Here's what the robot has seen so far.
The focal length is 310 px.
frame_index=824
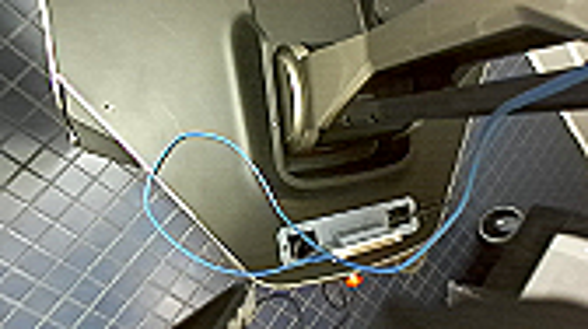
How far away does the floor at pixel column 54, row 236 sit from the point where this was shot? around 60.3 cm
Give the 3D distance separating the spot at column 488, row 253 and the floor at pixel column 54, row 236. around 122.5 cm
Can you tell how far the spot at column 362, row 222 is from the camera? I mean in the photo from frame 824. around 44.1 cm
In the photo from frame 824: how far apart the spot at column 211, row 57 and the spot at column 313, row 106 around 15.7 cm
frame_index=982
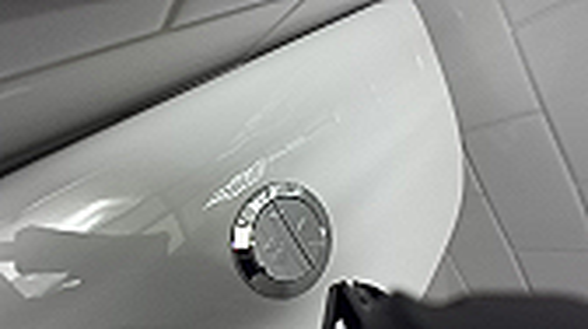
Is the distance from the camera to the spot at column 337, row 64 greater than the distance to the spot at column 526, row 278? no
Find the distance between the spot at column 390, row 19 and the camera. around 26.4 cm
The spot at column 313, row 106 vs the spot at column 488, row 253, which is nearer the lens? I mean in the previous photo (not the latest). the spot at column 313, row 106
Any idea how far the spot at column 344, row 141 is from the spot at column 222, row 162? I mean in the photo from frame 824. around 15.6 cm
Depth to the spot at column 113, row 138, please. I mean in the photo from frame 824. around 36.3 cm
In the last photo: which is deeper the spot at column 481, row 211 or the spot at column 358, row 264 the spot at column 481, row 211
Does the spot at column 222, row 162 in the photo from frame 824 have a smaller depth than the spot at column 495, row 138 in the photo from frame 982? no
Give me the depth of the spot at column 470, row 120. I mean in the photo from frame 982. around 32.8 cm
